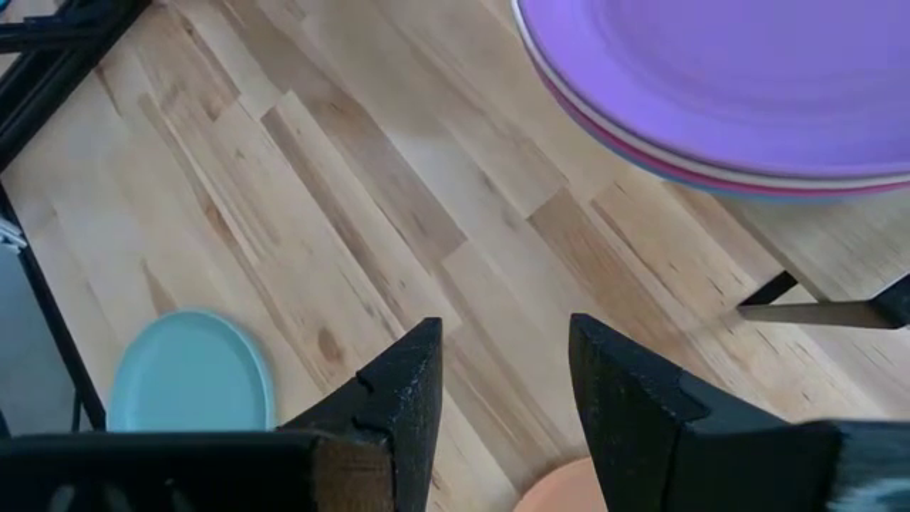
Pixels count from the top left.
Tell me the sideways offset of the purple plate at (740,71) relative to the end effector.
Just about 8.3 centimeters to the right.
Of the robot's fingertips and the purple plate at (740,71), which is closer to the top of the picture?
The purple plate at (740,71) is nearer the top of the picture than the robot's fingertips.
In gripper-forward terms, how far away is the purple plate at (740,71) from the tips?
7.2 centimeters in the pointing direction.
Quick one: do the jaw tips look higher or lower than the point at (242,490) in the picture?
In the picture, the jaw tips appear higher than the point at (242,490).
